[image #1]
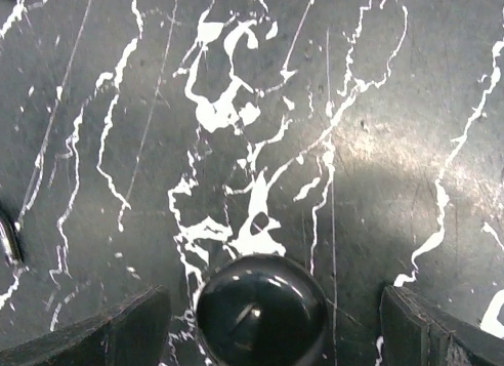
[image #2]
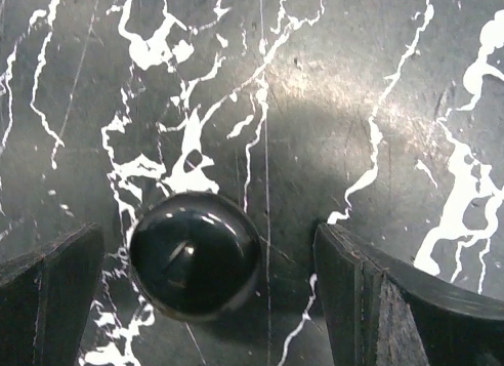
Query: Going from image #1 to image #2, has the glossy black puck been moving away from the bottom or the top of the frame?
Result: the bottom
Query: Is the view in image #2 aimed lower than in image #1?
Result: yes
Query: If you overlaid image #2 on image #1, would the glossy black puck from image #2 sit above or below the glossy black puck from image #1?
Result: above
